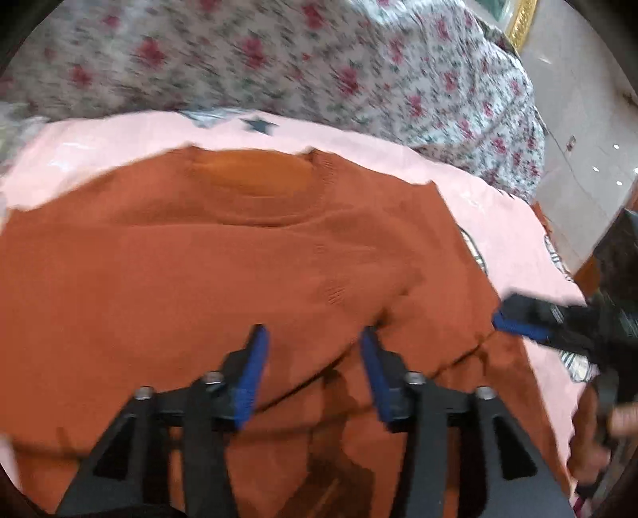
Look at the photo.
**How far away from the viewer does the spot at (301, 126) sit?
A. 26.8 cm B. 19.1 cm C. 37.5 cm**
A

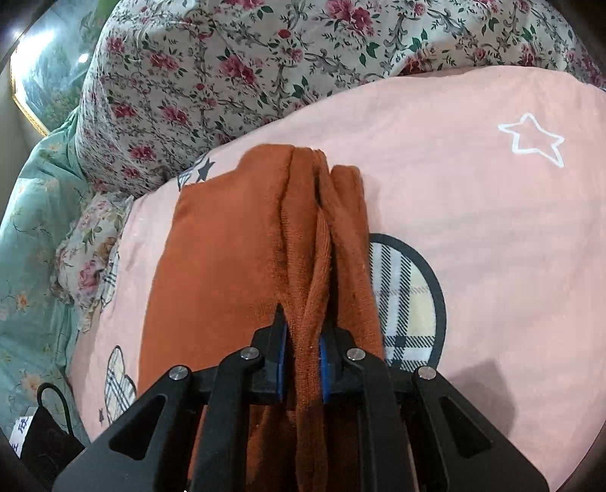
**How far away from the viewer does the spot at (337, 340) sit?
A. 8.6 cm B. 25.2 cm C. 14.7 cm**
A

